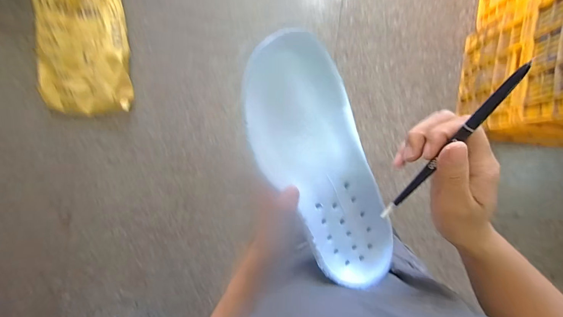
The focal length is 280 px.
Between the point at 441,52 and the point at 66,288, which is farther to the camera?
the point at 66,288

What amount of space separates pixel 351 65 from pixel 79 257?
1.60 m

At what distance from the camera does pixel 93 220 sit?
139.7cm

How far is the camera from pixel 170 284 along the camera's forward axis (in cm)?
141.8

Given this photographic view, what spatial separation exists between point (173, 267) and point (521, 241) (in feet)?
5.29

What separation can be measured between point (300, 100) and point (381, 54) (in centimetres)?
109.9

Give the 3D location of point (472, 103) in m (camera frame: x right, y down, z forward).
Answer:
(0.767, -0.220, 1.142)

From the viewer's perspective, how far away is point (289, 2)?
1283mm

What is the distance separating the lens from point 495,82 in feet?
3.34

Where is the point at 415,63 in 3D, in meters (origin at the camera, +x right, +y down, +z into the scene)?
(0.594, -0.420, 1.262)

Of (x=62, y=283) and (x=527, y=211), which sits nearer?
(x=527, y=211)

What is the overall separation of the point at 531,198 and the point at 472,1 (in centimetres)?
90.1

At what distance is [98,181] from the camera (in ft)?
4.54

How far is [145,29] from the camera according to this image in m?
1.34

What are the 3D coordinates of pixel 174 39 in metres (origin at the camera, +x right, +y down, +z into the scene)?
(-0.506, -0.562, 1.342)

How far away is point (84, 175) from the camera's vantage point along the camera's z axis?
1375mm

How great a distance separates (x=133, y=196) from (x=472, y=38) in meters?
1.68

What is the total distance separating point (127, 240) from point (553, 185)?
1.92m

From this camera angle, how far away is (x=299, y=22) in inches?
49.88

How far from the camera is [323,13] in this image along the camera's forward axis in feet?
4.17
